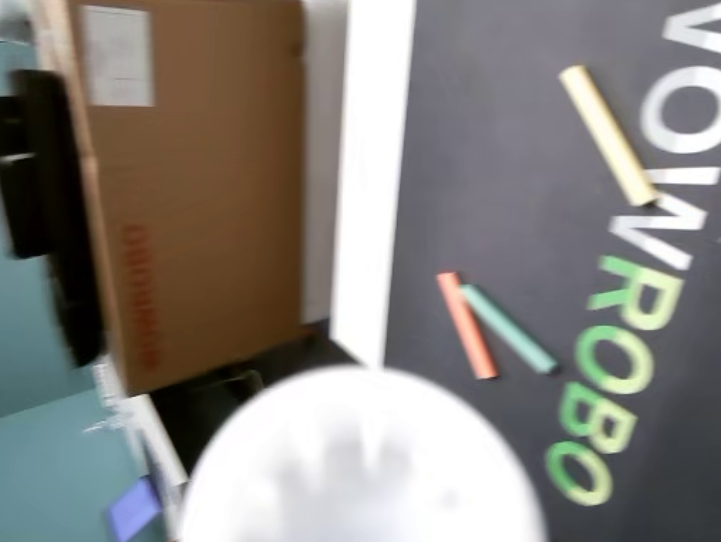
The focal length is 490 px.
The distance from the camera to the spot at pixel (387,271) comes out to 16.7 inches.
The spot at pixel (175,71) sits 16.0 inches from the camera.
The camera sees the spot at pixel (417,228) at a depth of 15.1 inches.
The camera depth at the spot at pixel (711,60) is 8.6 inches.
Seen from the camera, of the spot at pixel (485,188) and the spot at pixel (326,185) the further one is the spot at pixel (326,185).
